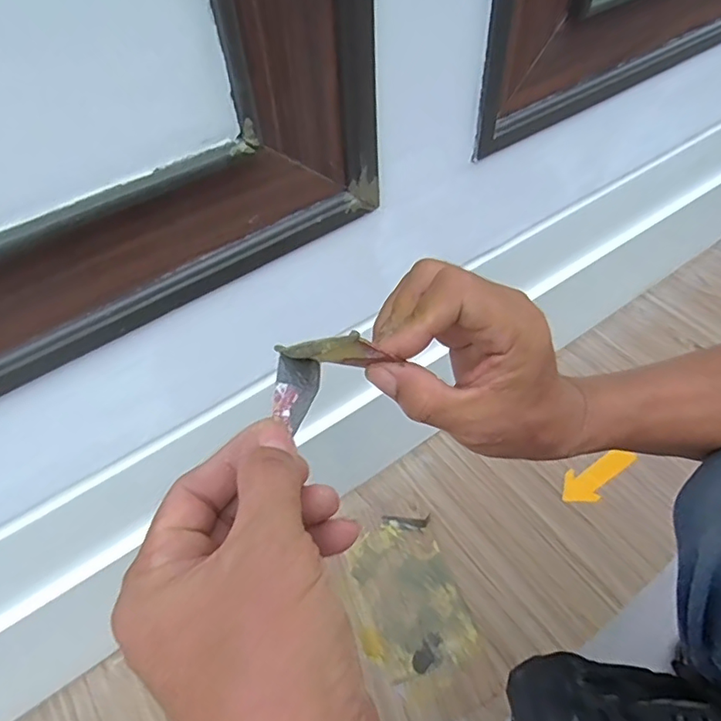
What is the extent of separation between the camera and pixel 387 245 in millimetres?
477

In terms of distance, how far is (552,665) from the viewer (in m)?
0.32

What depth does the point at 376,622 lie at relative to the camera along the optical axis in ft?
2.04

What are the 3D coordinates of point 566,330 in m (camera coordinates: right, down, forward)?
(0.739, -0.109, 1.971)

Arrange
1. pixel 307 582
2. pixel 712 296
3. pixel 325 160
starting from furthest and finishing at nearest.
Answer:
pixel 712 296 → pixel 325 160 → pixel 307 582

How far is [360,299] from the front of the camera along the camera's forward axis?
501 mm

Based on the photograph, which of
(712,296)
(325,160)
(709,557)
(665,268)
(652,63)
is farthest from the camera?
(665,268)

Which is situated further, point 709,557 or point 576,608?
point 576,608

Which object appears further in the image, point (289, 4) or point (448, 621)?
point (448, 621)

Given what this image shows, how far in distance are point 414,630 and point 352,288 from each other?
1.298 ft

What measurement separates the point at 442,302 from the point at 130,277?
0.22 meters

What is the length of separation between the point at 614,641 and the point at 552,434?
448 mm

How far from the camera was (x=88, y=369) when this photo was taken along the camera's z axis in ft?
1.24

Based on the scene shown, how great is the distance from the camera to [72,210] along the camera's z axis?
29.6cm

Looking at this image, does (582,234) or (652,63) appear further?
(582,234)

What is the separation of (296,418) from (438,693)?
483mm

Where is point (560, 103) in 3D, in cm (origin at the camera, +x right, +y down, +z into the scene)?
(17.7, -22.8, 49.0)

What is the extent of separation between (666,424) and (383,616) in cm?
42.9

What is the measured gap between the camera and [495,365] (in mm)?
263

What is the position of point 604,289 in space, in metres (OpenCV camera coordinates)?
(0.804, -0.233, 1.820)

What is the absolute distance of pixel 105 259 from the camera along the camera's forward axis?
0.33 m

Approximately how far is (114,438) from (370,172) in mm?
285

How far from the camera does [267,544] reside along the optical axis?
17.4 centimetres
